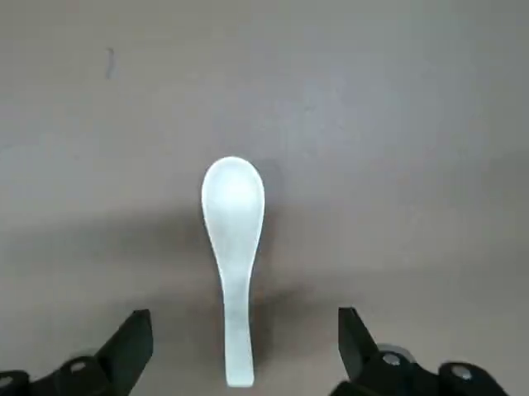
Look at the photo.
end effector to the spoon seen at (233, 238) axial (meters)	0.03
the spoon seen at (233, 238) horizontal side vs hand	left
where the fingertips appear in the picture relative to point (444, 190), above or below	below
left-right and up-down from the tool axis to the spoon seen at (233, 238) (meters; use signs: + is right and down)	(-0.01, -0.03)
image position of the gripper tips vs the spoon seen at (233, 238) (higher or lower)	lower
